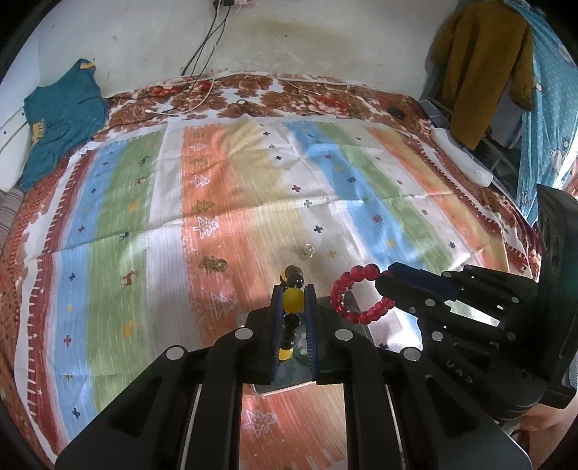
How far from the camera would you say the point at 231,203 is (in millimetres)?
390

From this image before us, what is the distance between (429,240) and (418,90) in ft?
3.828

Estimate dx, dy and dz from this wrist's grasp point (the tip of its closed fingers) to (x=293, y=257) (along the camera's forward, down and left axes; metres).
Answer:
(0.220, -0.004, -0.002)

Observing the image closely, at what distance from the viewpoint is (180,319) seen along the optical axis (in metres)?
0.247

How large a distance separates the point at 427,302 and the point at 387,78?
4.248 ft

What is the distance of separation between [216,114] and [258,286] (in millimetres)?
591

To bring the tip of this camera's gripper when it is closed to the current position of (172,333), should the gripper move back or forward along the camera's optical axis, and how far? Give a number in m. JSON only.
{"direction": "forward", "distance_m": 0.102}

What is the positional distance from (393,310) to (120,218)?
0.494m

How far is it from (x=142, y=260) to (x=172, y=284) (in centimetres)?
7.0

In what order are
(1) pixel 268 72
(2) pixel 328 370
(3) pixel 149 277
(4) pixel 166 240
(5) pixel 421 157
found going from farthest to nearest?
(1) pixel 268 72
(5) pixel 421 157
(4) pixel 166 240
(3) pixel 149 277
(2) pixel 328 370

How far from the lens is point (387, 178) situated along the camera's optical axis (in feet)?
1.818

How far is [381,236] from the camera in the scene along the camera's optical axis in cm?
41.1

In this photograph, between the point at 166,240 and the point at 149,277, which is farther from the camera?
the point at 166,240

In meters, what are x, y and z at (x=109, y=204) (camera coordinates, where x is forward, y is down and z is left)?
(0.331, -0.069, 0.371)

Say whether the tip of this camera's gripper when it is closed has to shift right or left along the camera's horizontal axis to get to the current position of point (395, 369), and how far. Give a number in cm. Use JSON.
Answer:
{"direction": "right", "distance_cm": 3.6}

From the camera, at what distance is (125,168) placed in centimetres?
39.7

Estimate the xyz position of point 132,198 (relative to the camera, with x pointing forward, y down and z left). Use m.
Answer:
(0.351, -0.078, 0.316)

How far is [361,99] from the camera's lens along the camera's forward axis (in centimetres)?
86.2

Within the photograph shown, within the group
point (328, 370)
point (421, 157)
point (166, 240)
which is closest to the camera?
point (328, 370)

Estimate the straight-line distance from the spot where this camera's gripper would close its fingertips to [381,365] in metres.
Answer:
0.075

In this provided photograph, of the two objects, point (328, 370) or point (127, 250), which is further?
point (127, 250)

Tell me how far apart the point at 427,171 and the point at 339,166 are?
1.316ft

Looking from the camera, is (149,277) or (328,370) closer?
(328,370)

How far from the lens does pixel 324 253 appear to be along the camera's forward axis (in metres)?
0.362

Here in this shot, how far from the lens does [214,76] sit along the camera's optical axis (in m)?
0.710

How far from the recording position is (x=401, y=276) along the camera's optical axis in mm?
150

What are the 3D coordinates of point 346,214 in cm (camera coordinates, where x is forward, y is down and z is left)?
(42.4, -4.6, -10.5)
